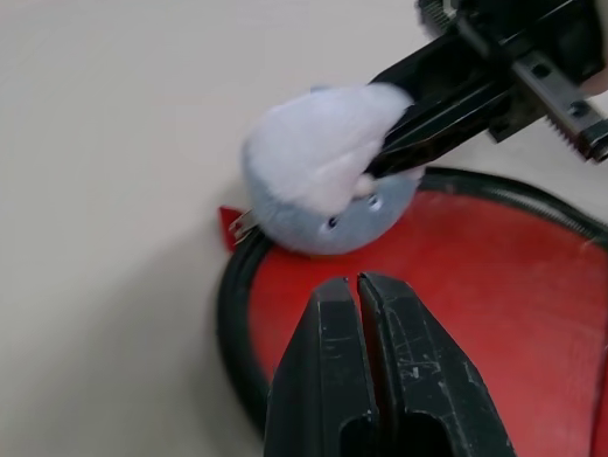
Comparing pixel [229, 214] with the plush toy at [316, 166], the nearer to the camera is the plush toy at [316, 166].
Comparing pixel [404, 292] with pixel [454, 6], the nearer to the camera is pixel [404, 292].
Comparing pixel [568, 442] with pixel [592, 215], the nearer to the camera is pixel [568, 442].
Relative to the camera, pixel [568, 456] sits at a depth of 0.144m.
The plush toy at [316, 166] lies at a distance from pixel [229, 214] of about 0.076m.
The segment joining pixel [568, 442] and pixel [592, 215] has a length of 0.144m.
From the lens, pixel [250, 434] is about 0.163m away.
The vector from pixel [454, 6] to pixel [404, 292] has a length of 0.135m.
